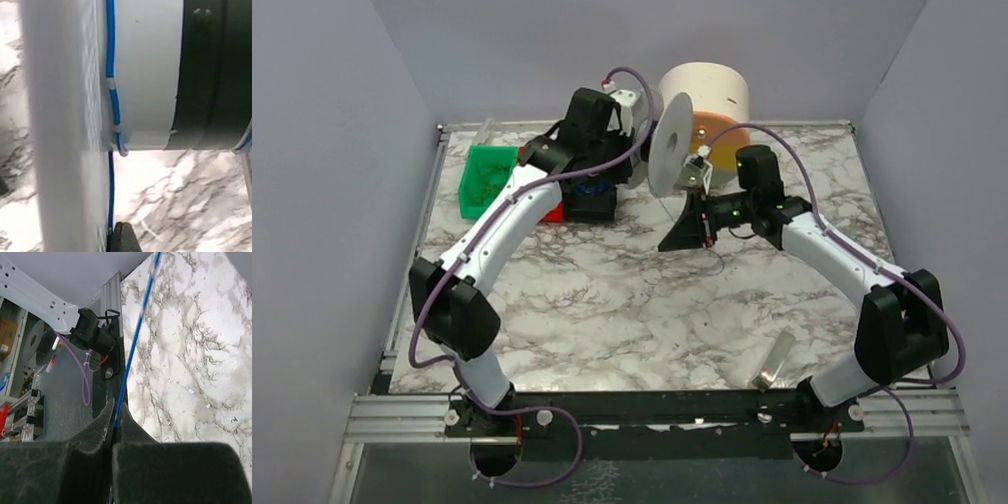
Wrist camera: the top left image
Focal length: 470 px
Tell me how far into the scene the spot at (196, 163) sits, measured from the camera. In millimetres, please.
403 millimetres or so.
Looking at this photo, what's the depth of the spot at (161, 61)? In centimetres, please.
The depth is 9.1 centimetres.
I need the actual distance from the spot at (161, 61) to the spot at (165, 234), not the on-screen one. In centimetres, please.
About 32.0 centimetres, straight-line.
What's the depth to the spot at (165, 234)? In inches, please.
Looks like 15.4 inches.
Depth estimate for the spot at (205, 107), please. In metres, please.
The camera is 0.096 metres from the spot at (205, 107).
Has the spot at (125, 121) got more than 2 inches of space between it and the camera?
yes
